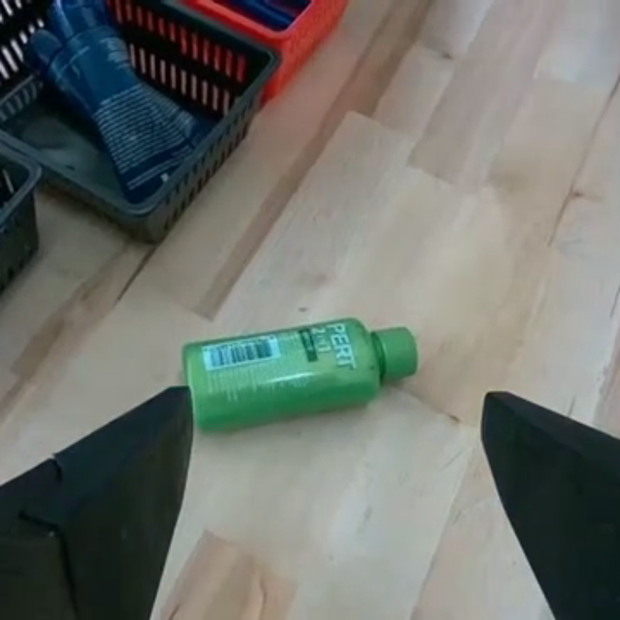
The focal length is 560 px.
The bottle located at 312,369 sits 22.7 cm from the camera.
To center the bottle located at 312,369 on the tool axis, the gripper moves 0.1 cm left and 4.3 cm down.
